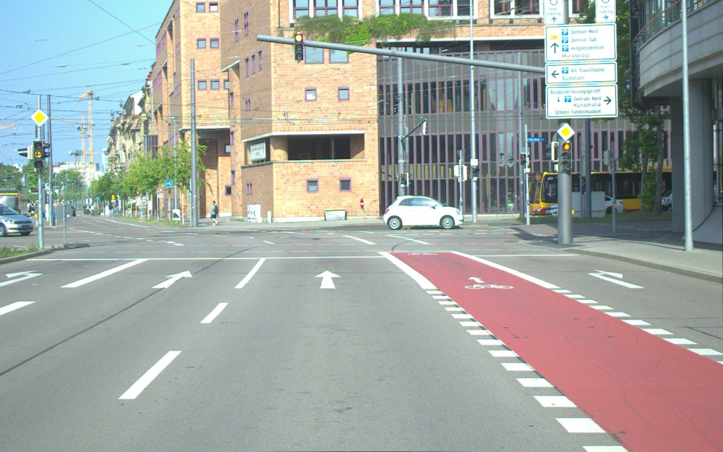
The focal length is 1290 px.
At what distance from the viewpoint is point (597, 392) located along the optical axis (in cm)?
1035

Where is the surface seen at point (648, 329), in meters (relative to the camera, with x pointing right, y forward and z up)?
(3.40, 15.15, -1.26)

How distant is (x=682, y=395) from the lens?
10.2 meters

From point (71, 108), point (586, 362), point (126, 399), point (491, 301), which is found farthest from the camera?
point (71, 108)

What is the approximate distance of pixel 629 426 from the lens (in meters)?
8.74

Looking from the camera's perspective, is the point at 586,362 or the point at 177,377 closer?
the point at 177,377

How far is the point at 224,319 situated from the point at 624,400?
7232 millimetres

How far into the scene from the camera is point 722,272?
2359cm

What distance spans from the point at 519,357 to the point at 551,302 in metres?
6.40

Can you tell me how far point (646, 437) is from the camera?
8.37 m

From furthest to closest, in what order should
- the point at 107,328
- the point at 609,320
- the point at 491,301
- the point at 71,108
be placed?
the point at 71,108, the point at 491,301, the point at 609,320, the point at 107,328

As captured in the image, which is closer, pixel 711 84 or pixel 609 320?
pixel 609 320

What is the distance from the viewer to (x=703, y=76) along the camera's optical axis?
32.3 meters

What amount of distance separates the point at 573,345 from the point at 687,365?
1.74 m

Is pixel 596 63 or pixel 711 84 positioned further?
pixel 596 63

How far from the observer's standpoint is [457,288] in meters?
21.5

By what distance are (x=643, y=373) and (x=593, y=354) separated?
1337 mm

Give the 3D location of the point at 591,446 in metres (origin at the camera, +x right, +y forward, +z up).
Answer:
(1.44, 8.02, -1.39)

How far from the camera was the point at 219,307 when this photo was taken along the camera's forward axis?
17.9 m

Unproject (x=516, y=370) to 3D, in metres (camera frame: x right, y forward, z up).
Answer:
(1.41, 11.57, -1.33)

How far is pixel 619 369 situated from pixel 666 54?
1182 inches

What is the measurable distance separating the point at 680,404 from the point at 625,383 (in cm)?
106

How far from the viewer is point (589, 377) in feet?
36.6
